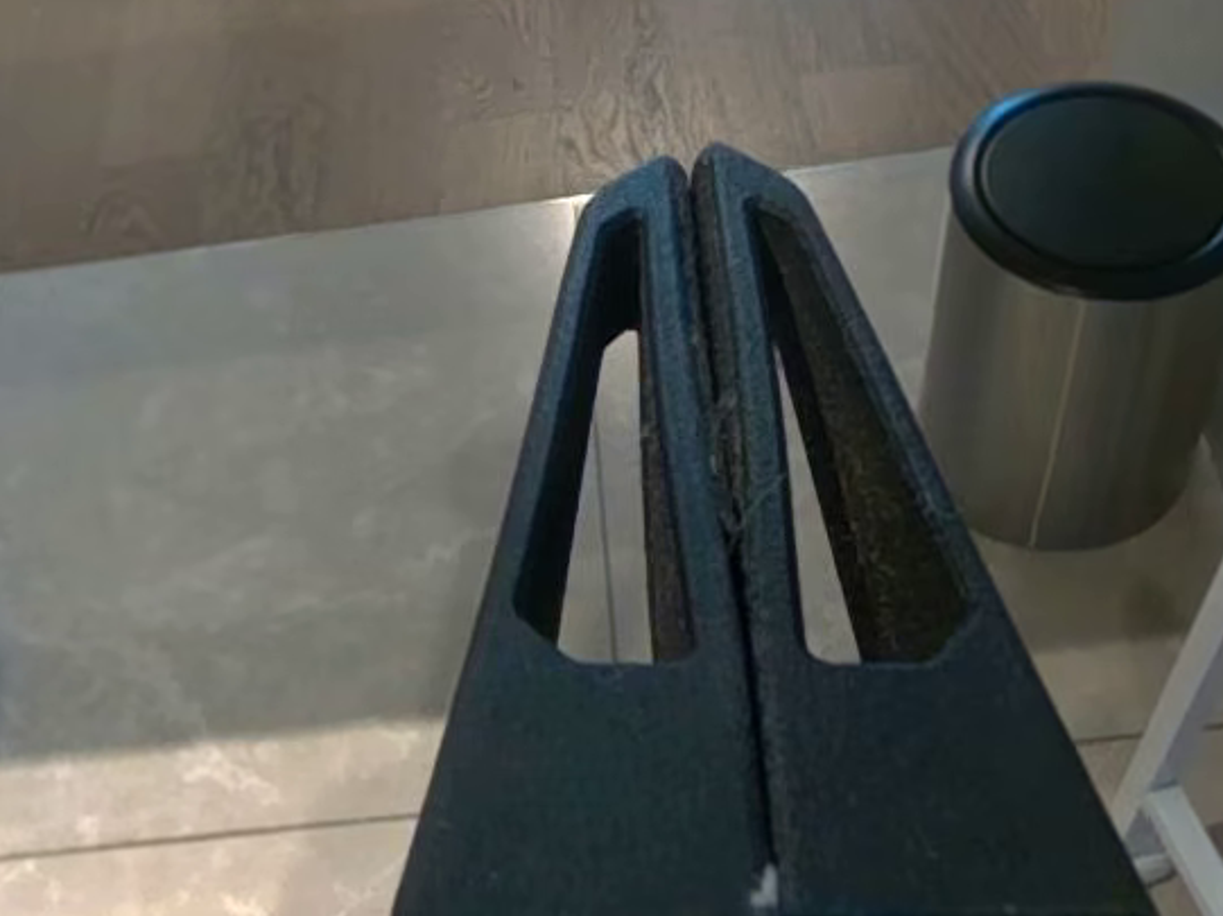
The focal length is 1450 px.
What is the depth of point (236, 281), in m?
1.411
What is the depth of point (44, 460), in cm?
130.3
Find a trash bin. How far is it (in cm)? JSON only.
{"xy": [1106, 191], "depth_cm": 96.9}
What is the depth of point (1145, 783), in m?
0.837
